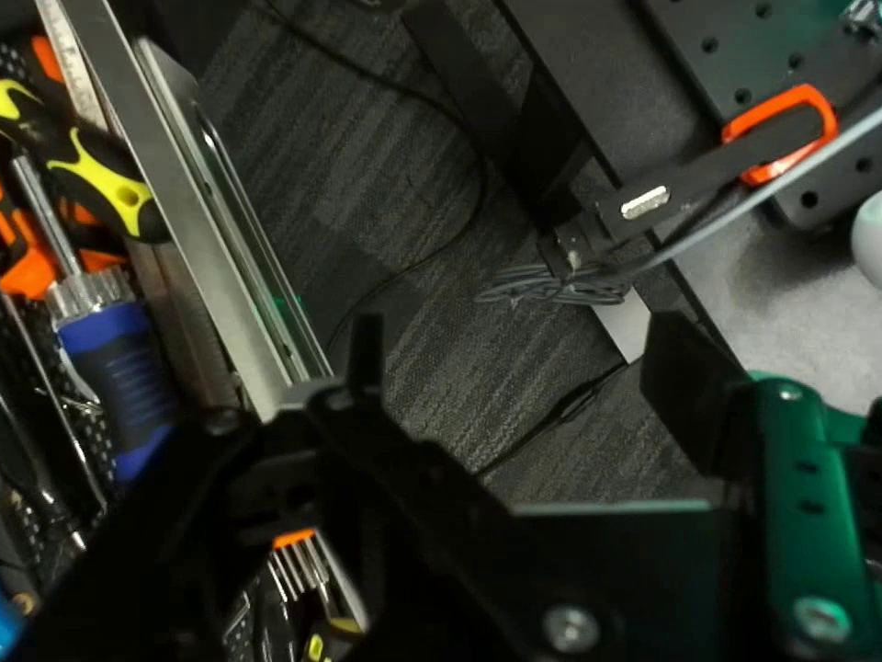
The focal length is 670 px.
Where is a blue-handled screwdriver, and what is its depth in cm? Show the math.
Location: (102, 320)
Endpoints: (56, 326), (133, 295)
Size in the image = sqrt((133 - 56)^2 + (326 - 295)^2) = 83 px
Physical size: about 3.3 cm
Depth = focal length * physical size / size in the image = 670 * 3.3 / 83 = 26.6 cm
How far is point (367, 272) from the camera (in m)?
1.090
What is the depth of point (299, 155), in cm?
109.4
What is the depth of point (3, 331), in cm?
30.2
